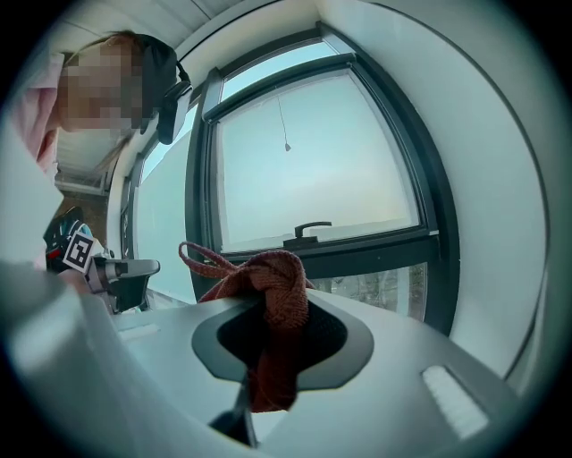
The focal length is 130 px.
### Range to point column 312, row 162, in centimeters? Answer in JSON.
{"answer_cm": 47.9}

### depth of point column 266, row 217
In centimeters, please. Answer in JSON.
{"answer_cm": 53.6}

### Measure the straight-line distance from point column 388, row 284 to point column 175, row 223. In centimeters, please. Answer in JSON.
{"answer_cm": 123.5}

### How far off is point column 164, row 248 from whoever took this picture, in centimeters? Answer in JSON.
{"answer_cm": 87.8}

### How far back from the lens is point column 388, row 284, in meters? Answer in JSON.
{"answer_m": 0.375}

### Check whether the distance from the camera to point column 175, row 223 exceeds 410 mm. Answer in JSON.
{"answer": true}

